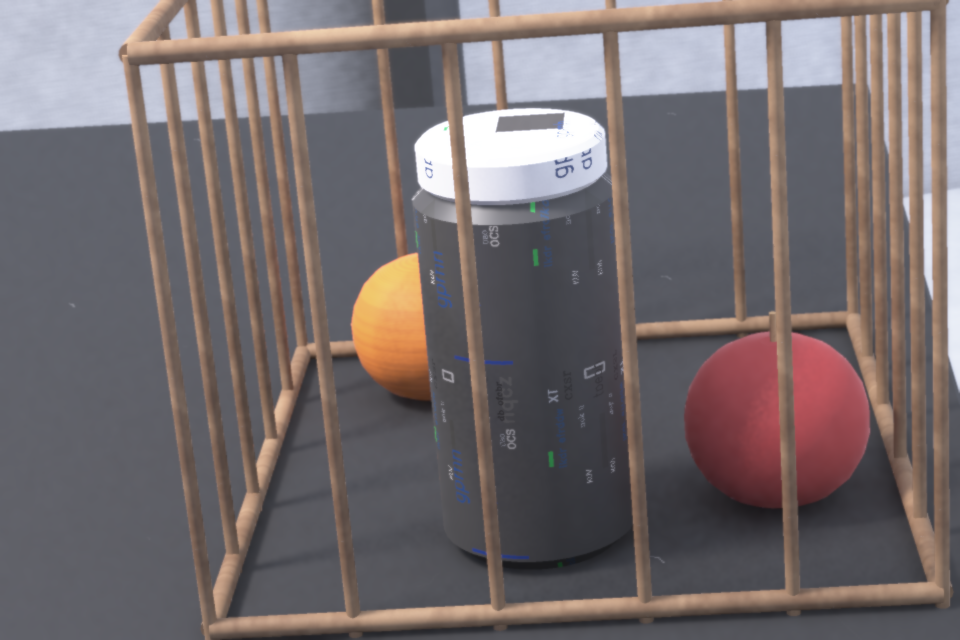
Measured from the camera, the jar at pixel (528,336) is 68.4 centimeters away.
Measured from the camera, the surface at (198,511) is 67.3 centimeters away.
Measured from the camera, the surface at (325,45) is 61.7 centimeters away.
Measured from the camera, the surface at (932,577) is 67.8 centimeters away.
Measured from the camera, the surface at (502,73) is 86.7 centimeters away.
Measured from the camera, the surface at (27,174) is 122.8 centimeters away.
